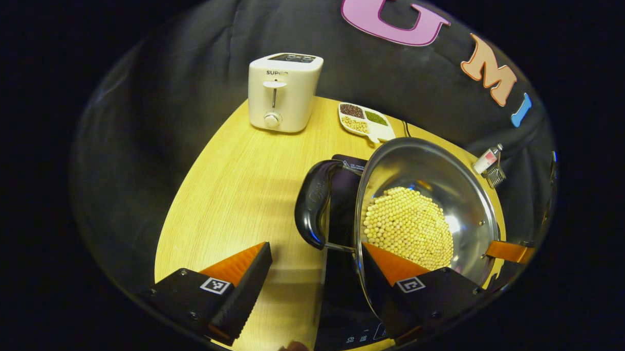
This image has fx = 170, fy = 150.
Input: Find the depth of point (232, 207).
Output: Measured from the camera, point (232, 207) is 19.4 cm away.
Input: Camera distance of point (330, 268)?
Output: The range from the camera to point (330, 268) is 14.9 cm.
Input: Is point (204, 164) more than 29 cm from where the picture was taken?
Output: no
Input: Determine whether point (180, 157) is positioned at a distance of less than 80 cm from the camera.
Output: yes
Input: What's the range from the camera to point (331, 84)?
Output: The camera's distance to point (331, 84) comes out to 40.8 cm.
